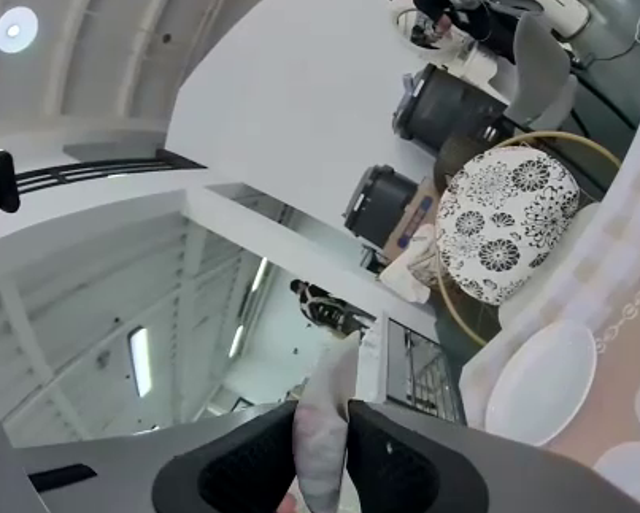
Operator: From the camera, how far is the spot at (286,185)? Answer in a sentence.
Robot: It's roughly 2.59 meters from the lens.
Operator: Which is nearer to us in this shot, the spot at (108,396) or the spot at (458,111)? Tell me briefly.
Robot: The spot at (458,111).
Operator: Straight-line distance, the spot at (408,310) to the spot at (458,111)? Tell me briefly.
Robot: Approximately 1.43 meters.
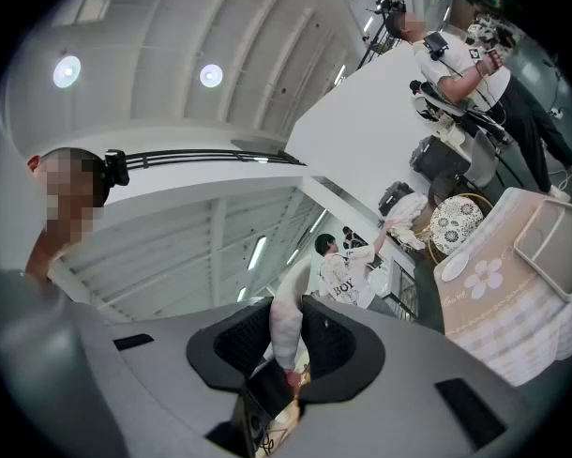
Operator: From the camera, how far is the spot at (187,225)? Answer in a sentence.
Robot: It's roughly 1.58 meters from the lens.
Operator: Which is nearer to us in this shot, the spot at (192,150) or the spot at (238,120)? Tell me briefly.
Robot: The spot at (192,150).
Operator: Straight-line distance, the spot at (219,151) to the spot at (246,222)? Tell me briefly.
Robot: Approximately 1.35 meters.
